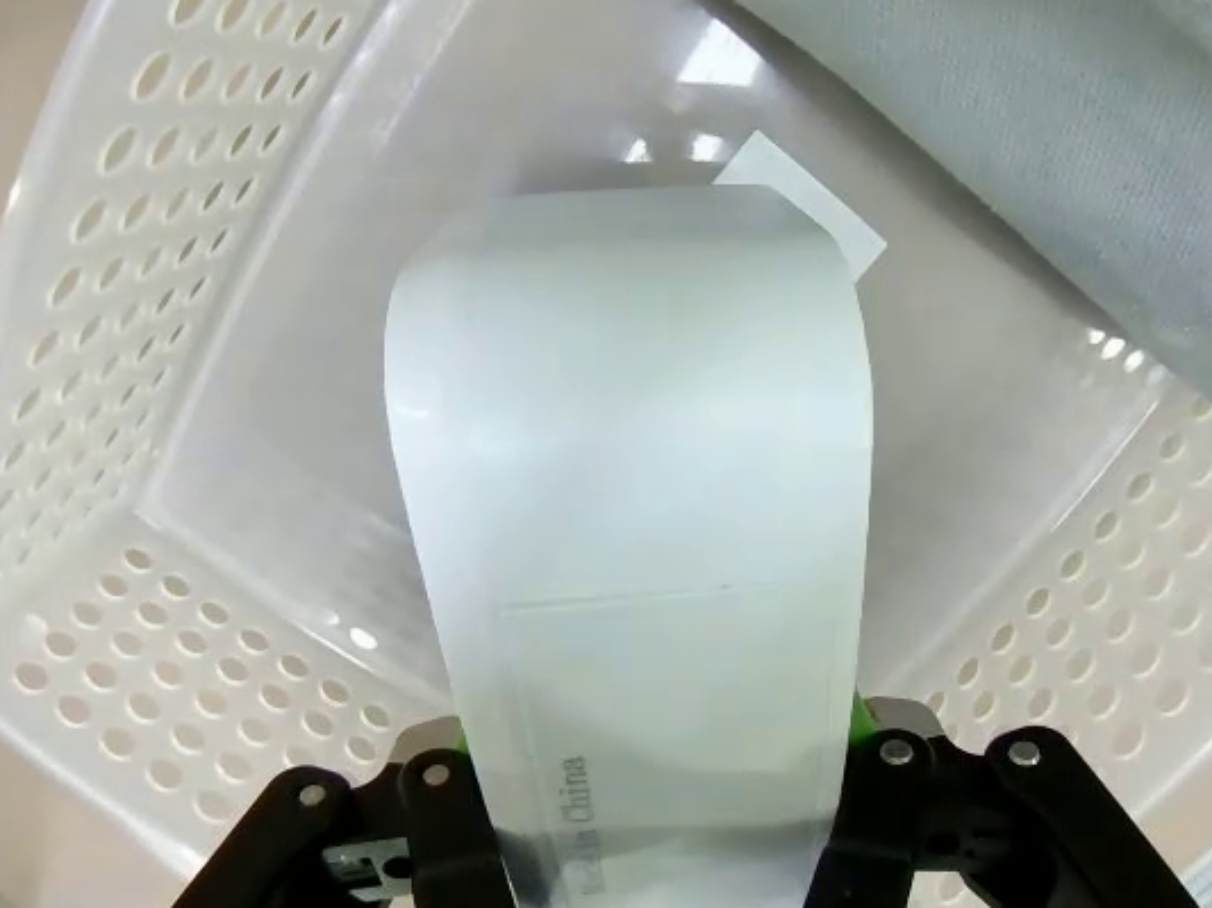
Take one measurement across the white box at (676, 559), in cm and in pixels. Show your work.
Physical span ≈ 4.3 cm
Edges: (425, 574), (865, 549)
Span in the image = sqrt((865 - 425)^2 + (574 - 549)^2) = 441 px
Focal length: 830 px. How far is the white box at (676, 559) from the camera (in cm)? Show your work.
Distance from the camera = focal length * physical span / span in the image = 830 * 4.3 / 441 = 8.1 cm
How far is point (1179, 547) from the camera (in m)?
0.154
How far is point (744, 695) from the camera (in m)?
0.085
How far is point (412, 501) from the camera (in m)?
0.075
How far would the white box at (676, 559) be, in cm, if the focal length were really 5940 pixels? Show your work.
Distance from the camera = focal length * physical span / span in the image = 5940 * 4.3 / 441 = 57.9 cm
